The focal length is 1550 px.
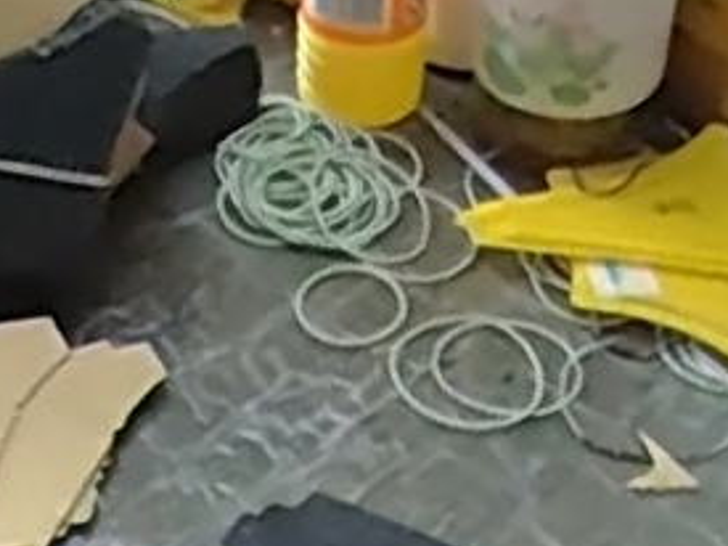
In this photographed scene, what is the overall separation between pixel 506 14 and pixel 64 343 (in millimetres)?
206

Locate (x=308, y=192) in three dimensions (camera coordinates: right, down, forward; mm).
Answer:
(-22, -32, 618)

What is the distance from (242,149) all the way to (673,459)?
21.7 centimetres

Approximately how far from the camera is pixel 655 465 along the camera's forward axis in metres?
0.534

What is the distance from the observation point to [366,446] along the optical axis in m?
0.536

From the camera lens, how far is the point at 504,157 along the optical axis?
64.1 centimetres

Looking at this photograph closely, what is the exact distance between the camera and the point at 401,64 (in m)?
0.644

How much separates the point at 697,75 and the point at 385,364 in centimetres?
18.5

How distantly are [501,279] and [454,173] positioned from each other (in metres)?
0.064

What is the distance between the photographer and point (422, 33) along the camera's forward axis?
2.091ft

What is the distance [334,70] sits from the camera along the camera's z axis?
64.5 cm

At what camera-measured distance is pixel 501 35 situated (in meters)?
0.596

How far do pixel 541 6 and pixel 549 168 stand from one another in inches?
3.17

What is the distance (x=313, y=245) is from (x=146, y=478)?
126mm

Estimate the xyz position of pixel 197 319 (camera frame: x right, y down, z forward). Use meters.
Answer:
(-0.062, 0.017, 0.575)

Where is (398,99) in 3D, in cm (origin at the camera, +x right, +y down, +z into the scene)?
(1.5, -7.4, 65.6)

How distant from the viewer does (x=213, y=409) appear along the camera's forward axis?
545 millimetres

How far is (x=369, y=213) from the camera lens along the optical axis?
0.615 metres
